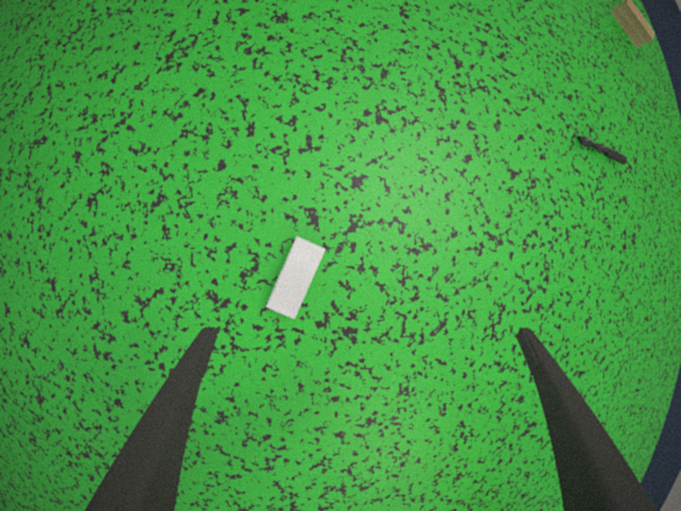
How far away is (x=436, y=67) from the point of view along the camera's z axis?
242 mm

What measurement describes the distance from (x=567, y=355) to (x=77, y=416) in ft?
1.59

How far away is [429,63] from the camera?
241mm

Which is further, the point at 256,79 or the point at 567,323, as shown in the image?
the point at 567,323

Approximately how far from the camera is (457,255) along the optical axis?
0.822 ft

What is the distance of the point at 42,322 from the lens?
199 mm

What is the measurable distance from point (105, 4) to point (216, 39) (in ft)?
0.47

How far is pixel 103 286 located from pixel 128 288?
0.02 metres

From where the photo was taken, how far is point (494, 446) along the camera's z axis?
26.8cm

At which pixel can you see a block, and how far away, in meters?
(295, 277), 0.218 meters

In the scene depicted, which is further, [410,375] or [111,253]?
[410,375]

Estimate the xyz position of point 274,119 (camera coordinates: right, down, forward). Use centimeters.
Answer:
(-4.8, -10.0, 22.5)

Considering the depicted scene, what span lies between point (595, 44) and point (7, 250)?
2.285 ft

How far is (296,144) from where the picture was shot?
0.23m

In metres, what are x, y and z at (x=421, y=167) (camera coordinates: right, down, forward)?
(0.062, -0.068, 0.243)

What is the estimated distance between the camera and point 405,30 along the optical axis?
23.7 centimetres

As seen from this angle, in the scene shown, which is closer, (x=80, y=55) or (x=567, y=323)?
(x=80, y=55)

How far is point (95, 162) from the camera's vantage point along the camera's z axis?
0.20 m
